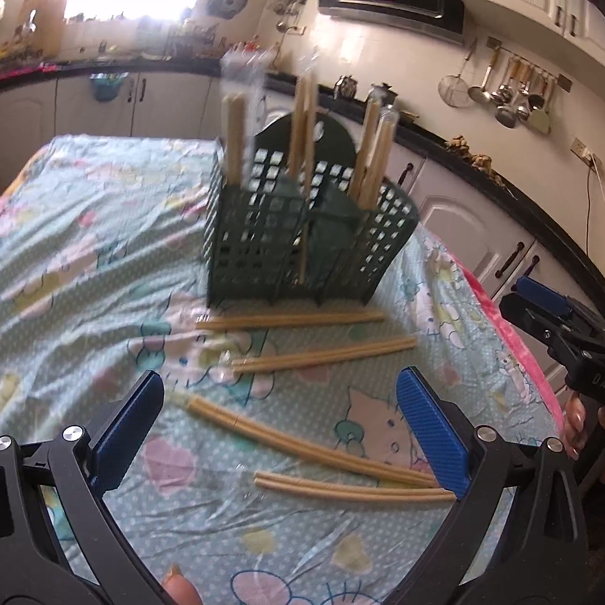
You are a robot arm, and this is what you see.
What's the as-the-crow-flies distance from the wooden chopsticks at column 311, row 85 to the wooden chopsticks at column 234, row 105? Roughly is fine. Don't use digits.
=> Thirteen centimetres
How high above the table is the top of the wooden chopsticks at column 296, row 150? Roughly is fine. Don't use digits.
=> Eighteen centimetres
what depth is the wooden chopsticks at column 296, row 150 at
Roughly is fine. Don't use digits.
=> Twenty-two centimetres
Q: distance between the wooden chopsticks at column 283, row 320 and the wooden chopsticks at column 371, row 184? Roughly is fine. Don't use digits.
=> Sixteen centimetres
